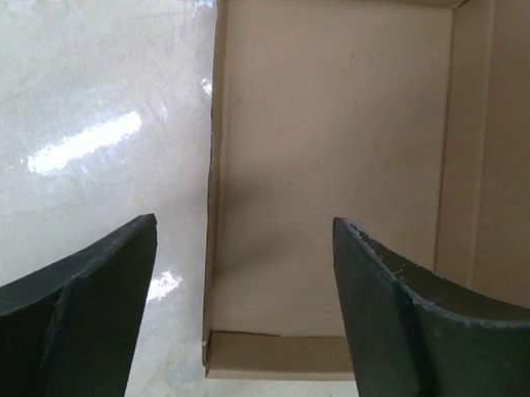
Where's the box at x=407, y=102 relative to the claw, left or right?
Answer: right
Would the gripper still be short of the box at x=407, y=102 after advancing 7.3cm in the direction it points? True or false?
Answer: true
